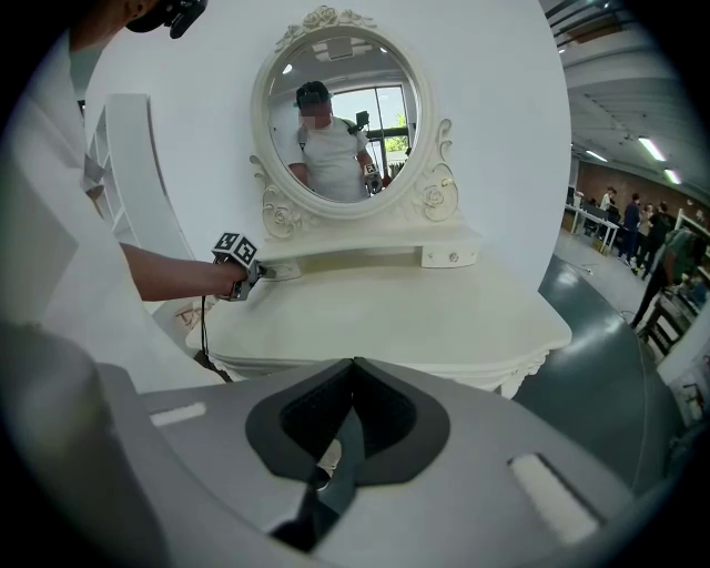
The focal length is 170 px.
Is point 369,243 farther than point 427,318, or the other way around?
point 369,243

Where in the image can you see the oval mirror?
[338,111]

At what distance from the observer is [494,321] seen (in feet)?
0.930

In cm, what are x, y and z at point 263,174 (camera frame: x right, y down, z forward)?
(-30.8, -35.7, 46.9)

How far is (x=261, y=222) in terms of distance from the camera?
0.598m

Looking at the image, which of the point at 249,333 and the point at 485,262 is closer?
the point at 249,333

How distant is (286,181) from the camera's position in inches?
18.81

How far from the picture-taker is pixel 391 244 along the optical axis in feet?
1.482

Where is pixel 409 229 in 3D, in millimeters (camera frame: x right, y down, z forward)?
(178, -167, 514)

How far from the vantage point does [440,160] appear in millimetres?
401

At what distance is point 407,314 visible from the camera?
34.9 centimetres

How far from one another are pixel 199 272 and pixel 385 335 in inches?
16.57

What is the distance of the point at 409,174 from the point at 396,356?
0.484 metres

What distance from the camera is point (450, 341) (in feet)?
0.901

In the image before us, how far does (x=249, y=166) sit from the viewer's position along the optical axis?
0.481 meters

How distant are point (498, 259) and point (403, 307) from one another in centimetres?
40.7

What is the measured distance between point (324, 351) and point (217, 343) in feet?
1.007
